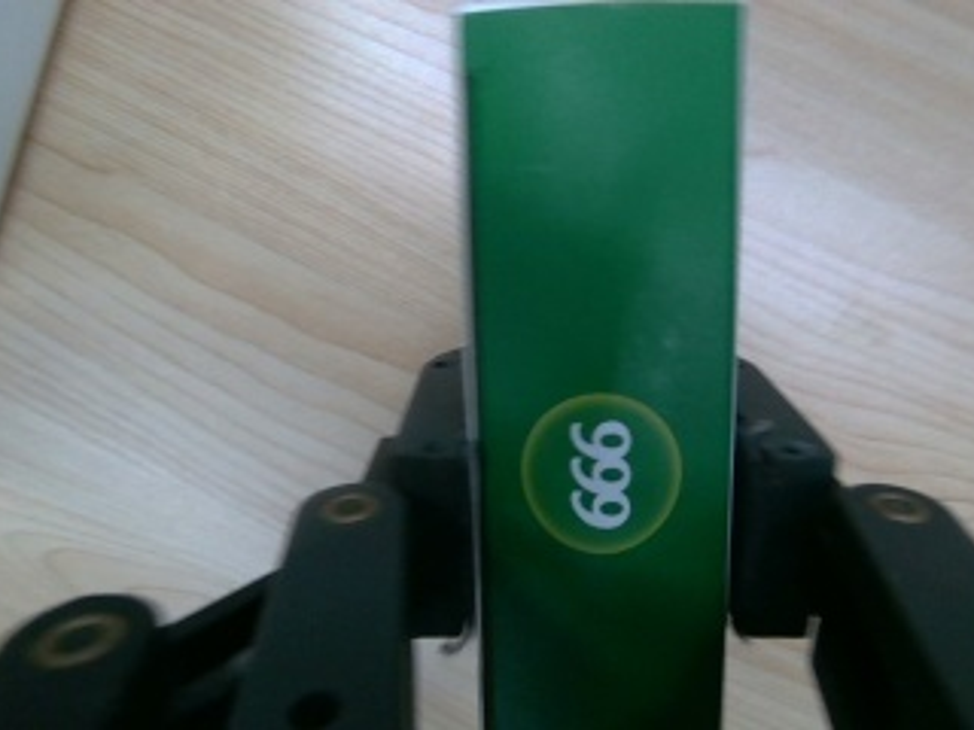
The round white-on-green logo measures 19 mm across.
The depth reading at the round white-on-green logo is 77 mm.
